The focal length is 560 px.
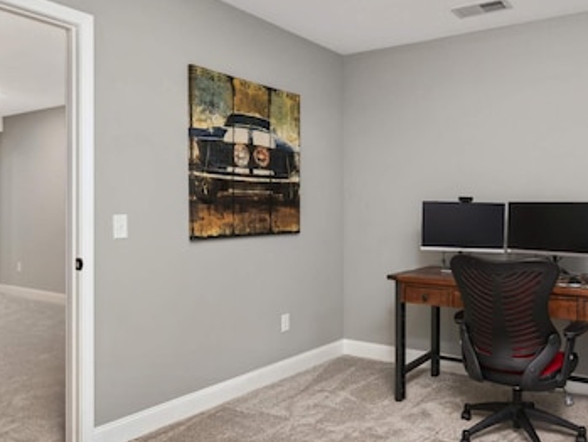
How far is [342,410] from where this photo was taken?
3.26m

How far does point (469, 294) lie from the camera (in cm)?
273

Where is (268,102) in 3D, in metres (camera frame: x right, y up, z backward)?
(-0.15, 0.79, -3.77)

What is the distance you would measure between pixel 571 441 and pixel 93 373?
2.39 meters

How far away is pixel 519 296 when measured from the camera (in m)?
2.53

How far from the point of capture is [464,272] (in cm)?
272

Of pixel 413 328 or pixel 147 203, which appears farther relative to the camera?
pixel 413 328

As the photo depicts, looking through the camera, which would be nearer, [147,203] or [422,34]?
[147,203]

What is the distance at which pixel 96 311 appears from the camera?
2.83 metres

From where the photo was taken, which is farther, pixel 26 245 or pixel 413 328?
pixel 26 245

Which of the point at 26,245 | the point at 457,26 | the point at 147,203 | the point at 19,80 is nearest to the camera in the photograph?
the point at 147,203

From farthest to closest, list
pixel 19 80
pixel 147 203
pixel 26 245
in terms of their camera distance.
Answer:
1. pixel 26 245
2. pixel 19 80
3. pixel 147 203

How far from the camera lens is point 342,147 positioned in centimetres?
451

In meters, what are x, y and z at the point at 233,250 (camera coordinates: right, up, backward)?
(-0.37, -0.19, -3.58)

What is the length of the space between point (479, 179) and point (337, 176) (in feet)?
3.74

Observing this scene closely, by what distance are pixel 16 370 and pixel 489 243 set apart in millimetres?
3466

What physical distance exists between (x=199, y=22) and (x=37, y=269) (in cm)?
537

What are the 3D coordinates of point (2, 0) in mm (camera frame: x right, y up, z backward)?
(-1182, 903, -2455)

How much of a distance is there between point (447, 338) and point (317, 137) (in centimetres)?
177

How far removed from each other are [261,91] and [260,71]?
5.4 inches

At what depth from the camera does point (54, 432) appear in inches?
121

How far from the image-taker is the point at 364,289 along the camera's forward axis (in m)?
4.41

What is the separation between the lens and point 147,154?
10.0 feet
